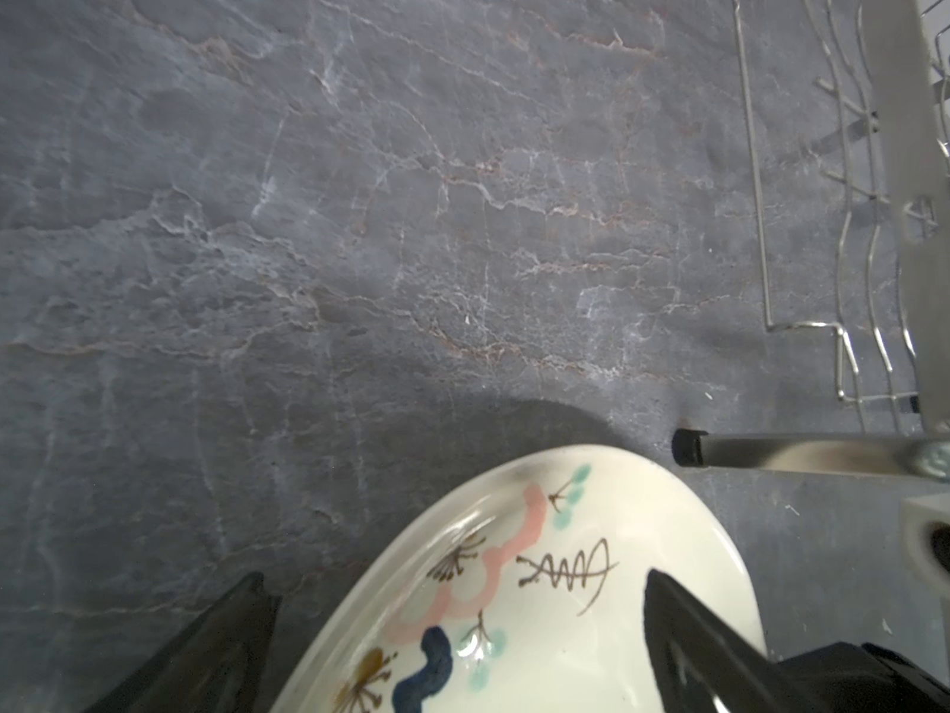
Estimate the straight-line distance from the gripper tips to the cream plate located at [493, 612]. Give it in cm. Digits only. 5.4
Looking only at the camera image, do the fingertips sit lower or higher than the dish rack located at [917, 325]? lower
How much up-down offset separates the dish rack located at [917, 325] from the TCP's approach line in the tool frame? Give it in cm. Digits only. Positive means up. 4.3
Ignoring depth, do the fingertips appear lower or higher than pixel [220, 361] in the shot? lower
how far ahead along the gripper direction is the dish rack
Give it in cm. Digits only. 4.8
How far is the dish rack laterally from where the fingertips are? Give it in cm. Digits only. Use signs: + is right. 13.8
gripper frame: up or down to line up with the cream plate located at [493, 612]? down
